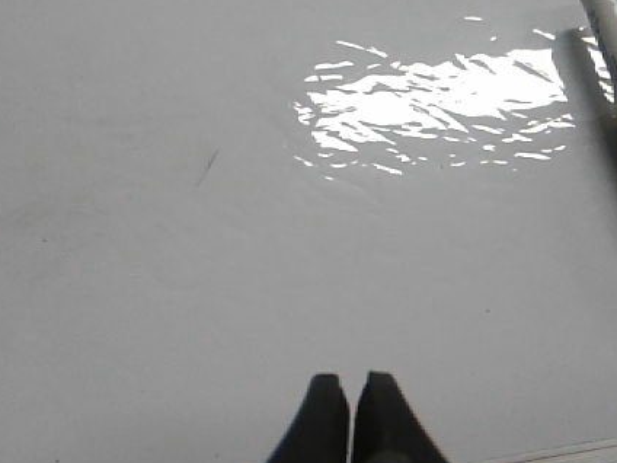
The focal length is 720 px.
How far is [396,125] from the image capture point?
280 mm

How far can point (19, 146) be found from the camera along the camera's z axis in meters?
0.276

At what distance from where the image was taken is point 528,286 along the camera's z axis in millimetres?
252

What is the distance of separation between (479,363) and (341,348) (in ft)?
0.156

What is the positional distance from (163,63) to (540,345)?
0.585 ft

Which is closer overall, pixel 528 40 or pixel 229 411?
pixel 229 411

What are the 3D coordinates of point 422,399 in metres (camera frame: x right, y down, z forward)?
(0.038, 0.057, 0.241)

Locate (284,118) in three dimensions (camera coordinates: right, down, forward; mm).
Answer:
(-9, -44, 280)

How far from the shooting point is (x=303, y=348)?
9.77 inches

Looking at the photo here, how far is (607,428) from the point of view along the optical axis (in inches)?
9.21

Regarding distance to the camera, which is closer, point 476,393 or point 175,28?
point 476,393

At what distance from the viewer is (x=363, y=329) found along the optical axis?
0.249 metres

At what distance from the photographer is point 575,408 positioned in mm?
237

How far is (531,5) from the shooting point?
0.996 feet

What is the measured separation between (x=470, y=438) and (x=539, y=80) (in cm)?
14.8

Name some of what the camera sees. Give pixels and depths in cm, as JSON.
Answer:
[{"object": "ledge", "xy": [613, 460], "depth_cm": 23.1}]

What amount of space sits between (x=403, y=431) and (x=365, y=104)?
0.207m
